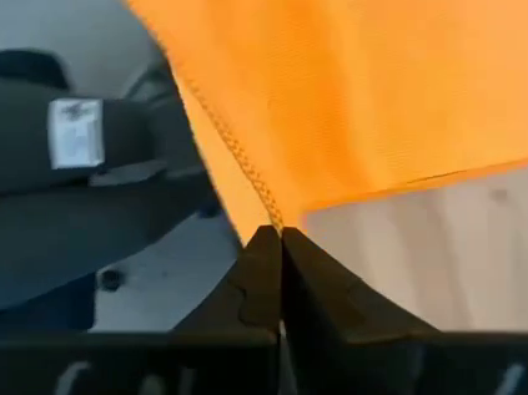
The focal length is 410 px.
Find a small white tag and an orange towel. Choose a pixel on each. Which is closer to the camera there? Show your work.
Small white tag: pixel (74, 112), depth ≈ 57.4 cm
Orange towel: pixel (390, 72), depth ≈ 22.2 cm
Compare the depths: 22.2 < 57.4
Answer: orange towel
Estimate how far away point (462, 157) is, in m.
0.22
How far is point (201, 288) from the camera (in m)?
1.02
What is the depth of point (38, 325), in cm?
64.3
